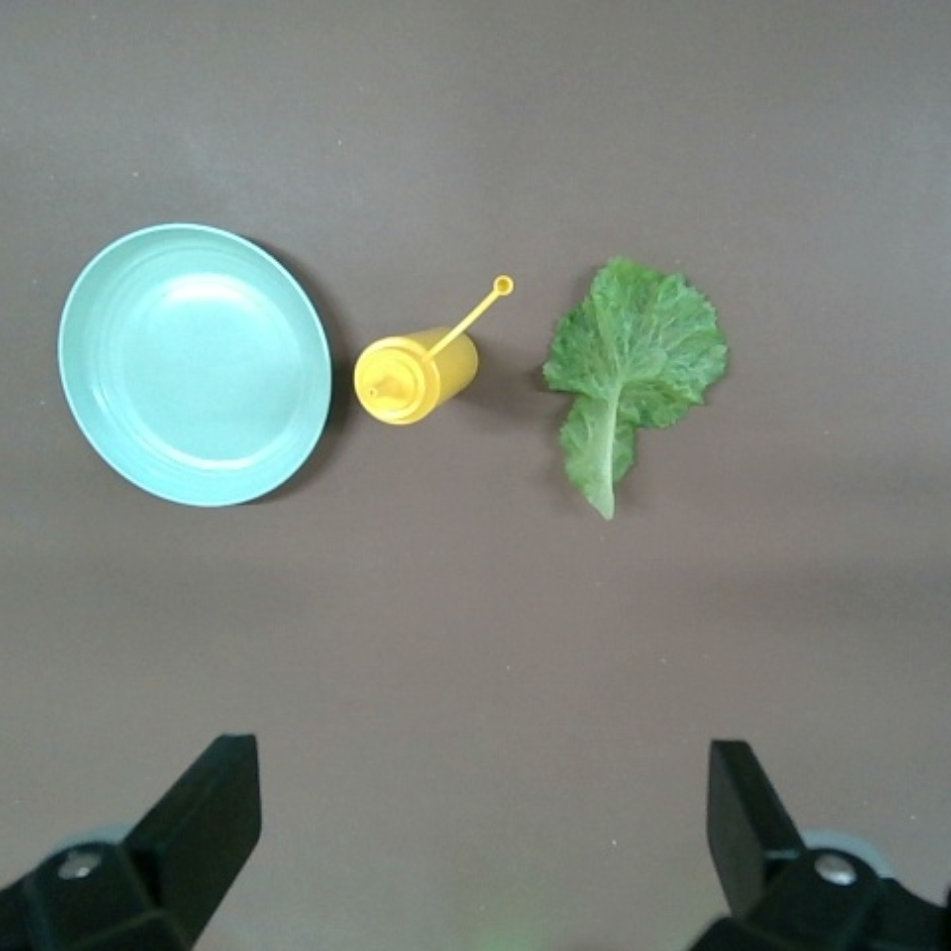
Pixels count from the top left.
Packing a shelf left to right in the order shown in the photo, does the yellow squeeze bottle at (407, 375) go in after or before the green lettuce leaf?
before
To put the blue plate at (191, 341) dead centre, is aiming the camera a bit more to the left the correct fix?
yes
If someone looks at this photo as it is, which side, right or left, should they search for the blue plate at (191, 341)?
left
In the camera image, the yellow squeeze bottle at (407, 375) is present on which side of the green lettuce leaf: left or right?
left
